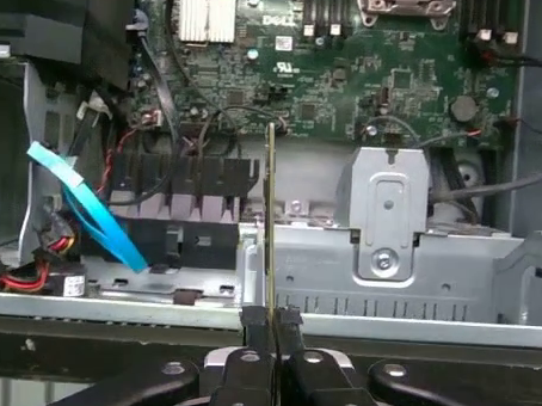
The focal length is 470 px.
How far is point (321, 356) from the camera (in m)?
0.111
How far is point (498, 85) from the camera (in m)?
0.376
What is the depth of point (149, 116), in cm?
38.4
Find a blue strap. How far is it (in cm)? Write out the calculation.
Pixel: (127, 256)
Opposite edges: (37, 143), (137, 272)
Apparent size = √((137 − 37)² + (272 − 143)²) = 163 px
Physical size ≈ 8.9 cm
Depth = focal length × physical size / apparent size = 470 × 8.9 / 163 = 25.7 cm
